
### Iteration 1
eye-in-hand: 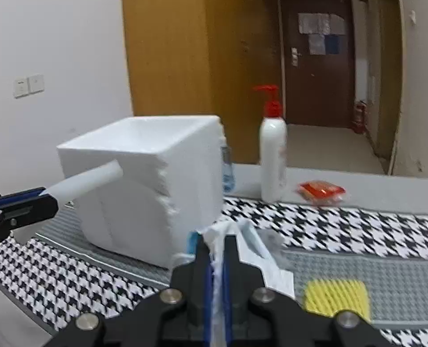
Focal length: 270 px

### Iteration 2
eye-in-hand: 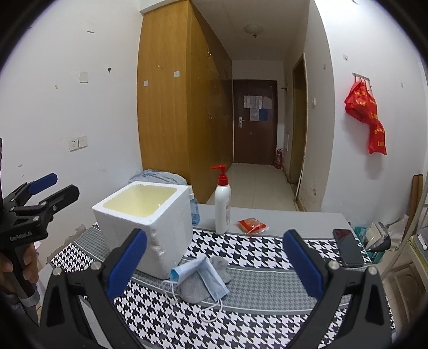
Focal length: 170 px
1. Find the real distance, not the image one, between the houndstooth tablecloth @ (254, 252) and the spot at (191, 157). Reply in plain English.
The 3D distance between the houndstooth tablecloth @ (254, 252) and the spot at (191, 157) comes to 1335 millimetres.
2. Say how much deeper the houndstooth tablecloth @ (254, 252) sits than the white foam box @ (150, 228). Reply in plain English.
How much farther the houndstooth tablecloth @ (254, 252) is than the white foam box @ (150, 228) from the camera: 139 millimetres.
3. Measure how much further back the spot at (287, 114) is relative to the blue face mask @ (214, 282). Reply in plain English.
The spot at (287, 114) is more remote from the camera than the blue face mask @ (214, 282) by 2596 millimetres.
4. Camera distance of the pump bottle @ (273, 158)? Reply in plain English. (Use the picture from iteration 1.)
The distance from the camera to the pump bottle @ (273, 158) is 437 millimetres.
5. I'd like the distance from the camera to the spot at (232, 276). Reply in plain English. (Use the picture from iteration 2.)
The range from the camera to the spot at (232, 276) is 326 millimetres.
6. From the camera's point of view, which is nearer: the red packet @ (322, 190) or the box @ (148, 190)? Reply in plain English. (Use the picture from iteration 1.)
Of the red packet @ (322, 190) and the box @ (148, 190), the one in front from the camera's view is the box.
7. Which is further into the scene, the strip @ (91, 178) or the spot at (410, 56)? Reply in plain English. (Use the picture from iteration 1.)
Out of the strip @ (91, 178) and the spot at (410, 56), the one further from the camera is the spot at (410, 56).
